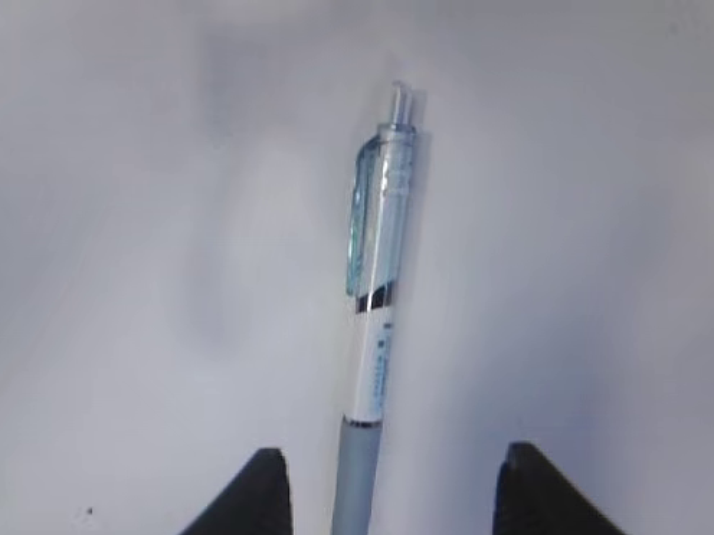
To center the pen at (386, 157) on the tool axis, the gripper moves 2 mm to the right and 33 mm up.
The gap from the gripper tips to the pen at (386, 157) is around 101 mm.
